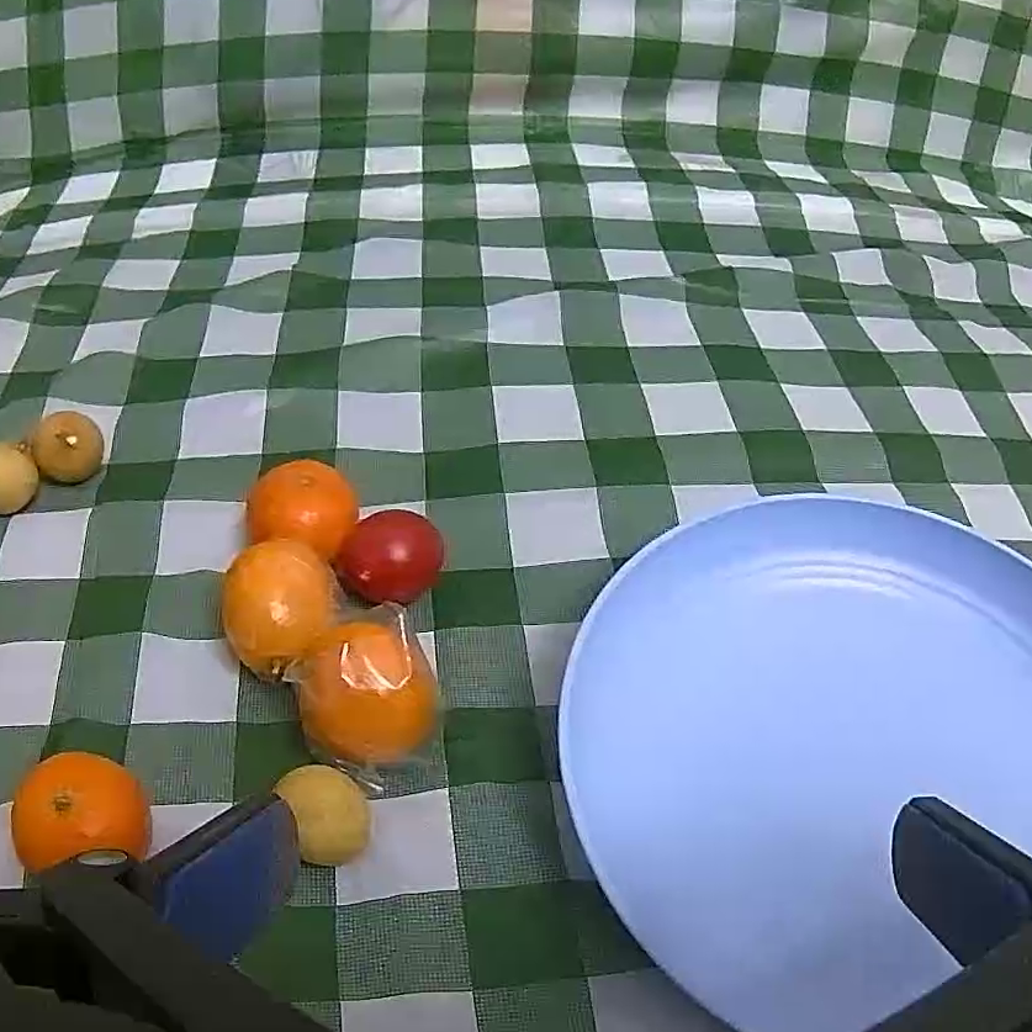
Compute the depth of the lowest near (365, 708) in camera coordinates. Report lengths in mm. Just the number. 227
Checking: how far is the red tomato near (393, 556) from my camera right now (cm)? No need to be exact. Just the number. 28
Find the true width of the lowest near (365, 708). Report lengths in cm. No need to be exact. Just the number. 4
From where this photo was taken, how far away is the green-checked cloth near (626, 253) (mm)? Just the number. 440
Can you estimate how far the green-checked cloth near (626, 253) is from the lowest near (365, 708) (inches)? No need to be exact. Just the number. 12
